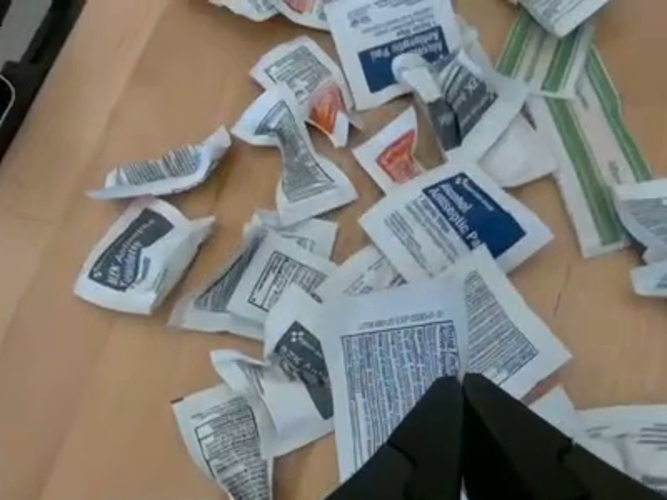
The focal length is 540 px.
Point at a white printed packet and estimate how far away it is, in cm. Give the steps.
Pixel: (144, 252)
Endpoints: (107, 307), (174, 208)
Size in the image = √((174 − 107)² + (307 − 208)²) = 120 px
Real size ≈ 4.7 cm
Distance = focal length × real size / size in the image = 540 × 4.7 / 120 = 21.1 cm
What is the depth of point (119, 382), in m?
0.20
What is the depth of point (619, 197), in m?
0.19
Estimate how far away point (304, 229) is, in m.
0.21
